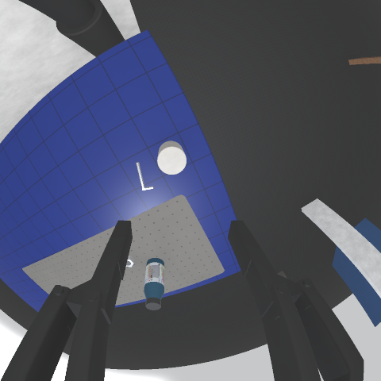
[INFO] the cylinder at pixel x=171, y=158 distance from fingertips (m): 0.166
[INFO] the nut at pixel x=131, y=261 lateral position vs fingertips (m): left 0.089
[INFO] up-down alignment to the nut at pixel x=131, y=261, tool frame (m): down 0.241
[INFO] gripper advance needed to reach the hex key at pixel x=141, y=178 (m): 0.214
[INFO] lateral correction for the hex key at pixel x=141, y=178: left
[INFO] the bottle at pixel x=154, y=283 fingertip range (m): 0.281
